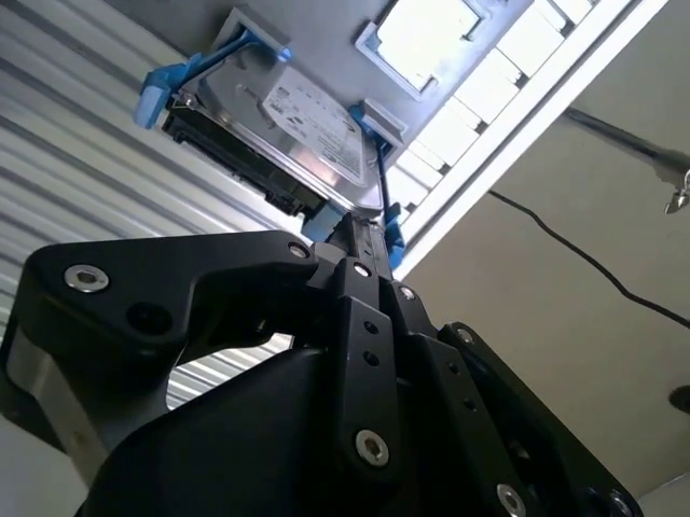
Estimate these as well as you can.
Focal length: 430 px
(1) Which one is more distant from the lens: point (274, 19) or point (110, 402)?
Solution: point (274, 19)
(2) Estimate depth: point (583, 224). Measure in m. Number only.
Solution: 1.29
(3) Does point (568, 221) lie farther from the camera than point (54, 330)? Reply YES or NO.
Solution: YES.
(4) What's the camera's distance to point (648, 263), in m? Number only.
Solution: 1.35
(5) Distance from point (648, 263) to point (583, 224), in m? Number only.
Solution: 0.28
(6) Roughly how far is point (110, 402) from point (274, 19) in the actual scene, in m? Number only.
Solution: 0.27
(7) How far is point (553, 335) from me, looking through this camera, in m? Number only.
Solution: 1.52
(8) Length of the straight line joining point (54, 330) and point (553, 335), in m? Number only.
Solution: 1.67
